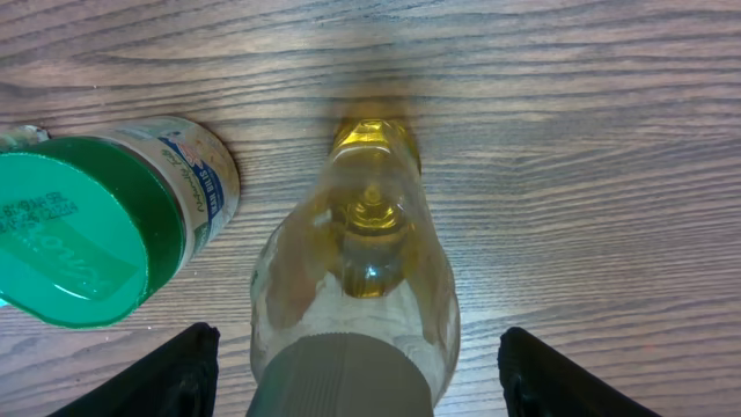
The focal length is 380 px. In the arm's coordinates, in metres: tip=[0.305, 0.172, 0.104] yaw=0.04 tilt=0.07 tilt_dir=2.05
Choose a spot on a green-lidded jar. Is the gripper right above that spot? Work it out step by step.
Green-lidded jar: pixel (86, 236)
Spot straight below the gripper: (374, 197)
Offset right in the image: about -0.095 m
Offset up in the image: about 0.013 m, after correcting for the viewing angle (in raw pixels, the point is below the landing spot)
Image right, in the arm's axes = (cos(yaw), sin(yaw)) = (cos(0.04), sin(0.04)) = (0.999, 0.040)
Image up, in the arm's axes = (-sin(yaw), cos(yaw)) = (-0.040, 0.999)
Move = offset right * image right + offset up * image up = -0.095 * (0.999, 0.040) + 0.013 * (-0.040, 0.999) = (-0.095, 0.009) m
Target = tip + move = (0.305, 0.172) + (-0.095, 0.009) = (0.210, 0.181) m
Length of the move = sqrt((-0.095)^2 + 0.009^2) = 0.095 m
Lined up (within 0.02 m)? 0.095 >= 0.02, so no
